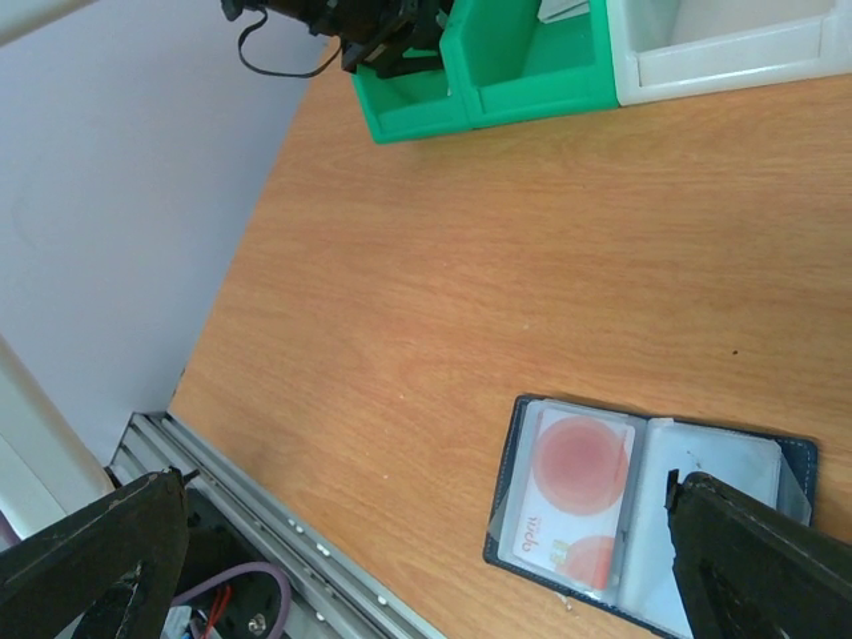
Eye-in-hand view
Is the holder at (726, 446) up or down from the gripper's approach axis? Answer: down
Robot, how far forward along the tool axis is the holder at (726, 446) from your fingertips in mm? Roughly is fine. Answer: approx. 128 mm
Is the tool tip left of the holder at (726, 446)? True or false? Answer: true
